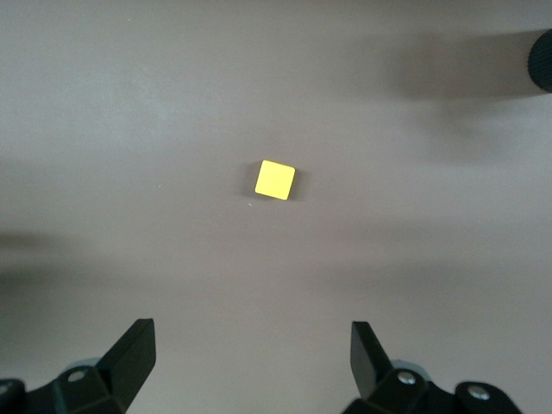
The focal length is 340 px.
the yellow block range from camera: 497 mm.
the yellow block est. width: 49 mm.
